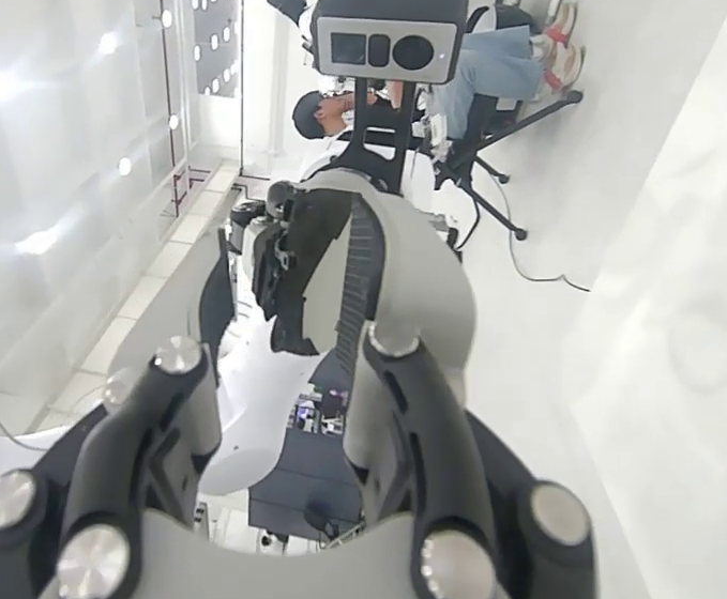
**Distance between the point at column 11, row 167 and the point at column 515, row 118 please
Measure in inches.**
Roughly 154.0 in in a straight line.

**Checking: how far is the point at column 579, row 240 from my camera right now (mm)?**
Close to 1891 mm.

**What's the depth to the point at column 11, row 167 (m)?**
Estimated at 3.490 m.

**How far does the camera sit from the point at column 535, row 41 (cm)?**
Its depth is about 210.4 cm.

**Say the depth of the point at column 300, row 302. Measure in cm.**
Around 19.6 cm.

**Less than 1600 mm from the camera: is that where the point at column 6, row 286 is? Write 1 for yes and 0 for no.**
0

